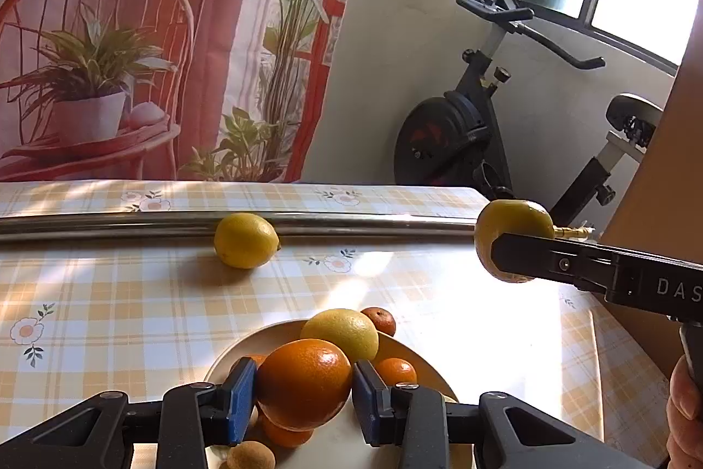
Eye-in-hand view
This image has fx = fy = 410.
### What's the smaller lemon at x=244, y=240's width?
Options: 11.4 cm | 6.3 cm
6.3 cm

### Please report the distance between the lens and the smaller lemon at x=244, y=240.
Options: 20.3 cm | 133.1 cm | 38.0 cm | 71.1 cm
38.0 cm

